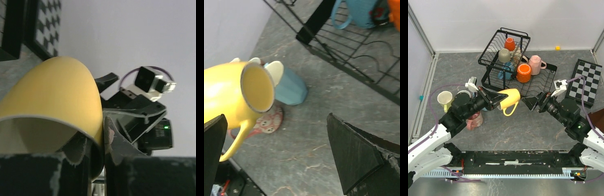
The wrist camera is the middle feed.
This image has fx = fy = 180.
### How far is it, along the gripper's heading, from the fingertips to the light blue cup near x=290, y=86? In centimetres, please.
19.3 centimetres

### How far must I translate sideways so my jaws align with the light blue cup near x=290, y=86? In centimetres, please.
right: 2.9 centimetres

